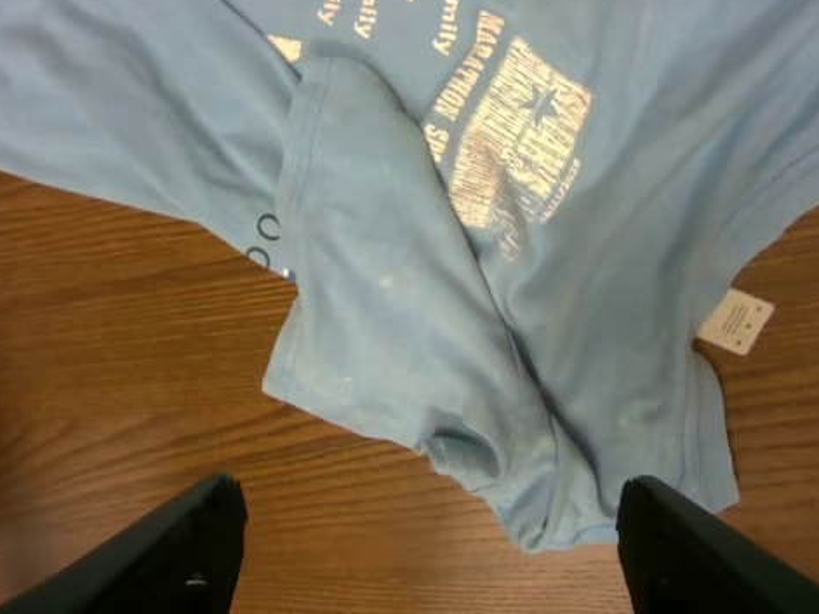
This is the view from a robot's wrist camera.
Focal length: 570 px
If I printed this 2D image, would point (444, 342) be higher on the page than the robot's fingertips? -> yes
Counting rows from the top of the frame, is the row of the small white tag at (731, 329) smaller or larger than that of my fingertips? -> smaller
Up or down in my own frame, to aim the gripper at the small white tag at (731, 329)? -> down
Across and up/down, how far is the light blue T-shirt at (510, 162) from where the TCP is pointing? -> right by 1.4 inches, up by 0.7 inches
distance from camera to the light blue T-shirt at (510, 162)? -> approximately 10.5 inches
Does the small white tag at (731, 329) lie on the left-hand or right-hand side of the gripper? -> right
